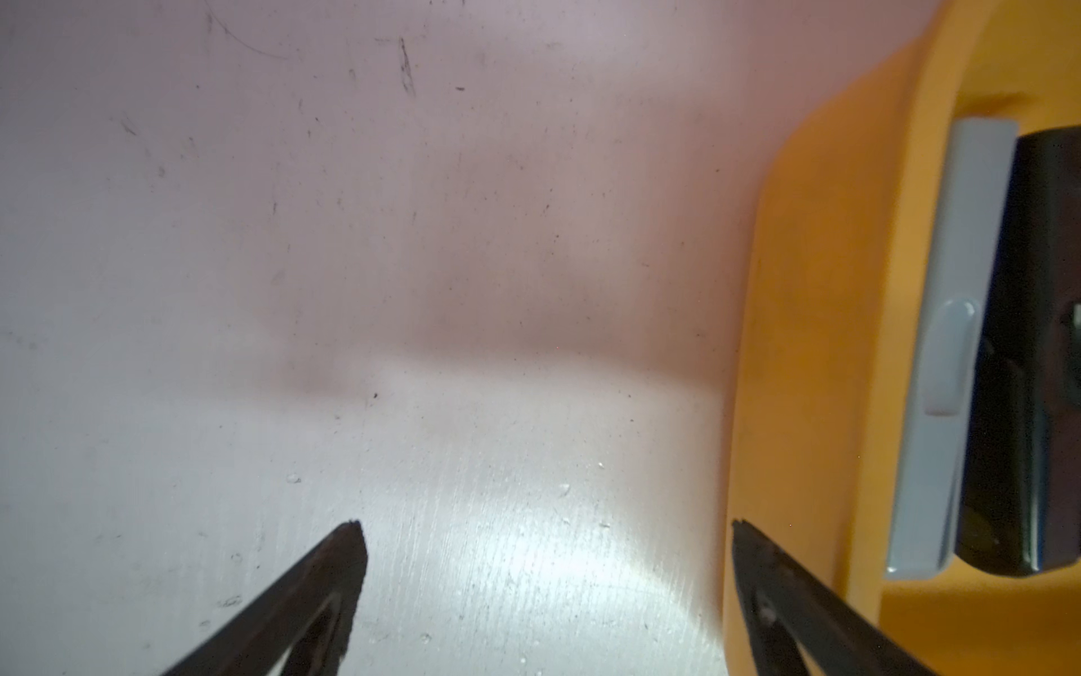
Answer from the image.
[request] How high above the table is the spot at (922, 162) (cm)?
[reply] 6.9 centimeters
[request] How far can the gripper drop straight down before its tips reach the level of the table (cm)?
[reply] 4.5 centimeters
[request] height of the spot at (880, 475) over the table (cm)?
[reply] 6.9 centimeters
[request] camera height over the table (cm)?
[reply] 13.4 centimeters
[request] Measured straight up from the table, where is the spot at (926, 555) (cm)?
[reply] 3.3 centimeters
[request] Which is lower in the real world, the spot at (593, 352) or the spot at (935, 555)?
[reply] The spot at (593, 352)
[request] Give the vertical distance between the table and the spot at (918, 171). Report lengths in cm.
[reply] 6.9 centimeters
